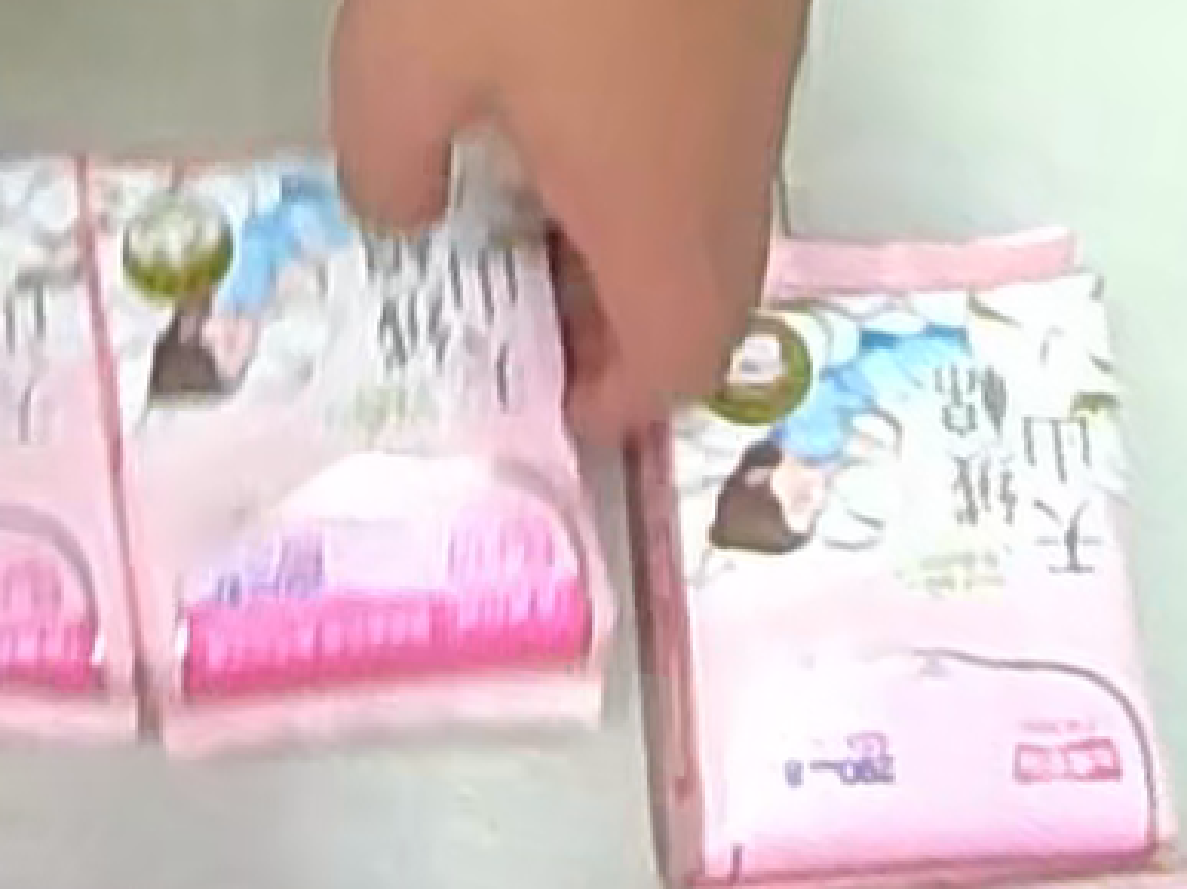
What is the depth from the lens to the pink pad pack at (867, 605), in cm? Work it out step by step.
Edges: (899, 244), (899, 874)
Actual size across the line of sight: about 13.5 cm
Apparent size = 874 - 244 = 630 px
Focal length: about 2380 px
Depth = focal length * actual size / apparent size = 2380 * 13.5 / 630 = 51.0 cm
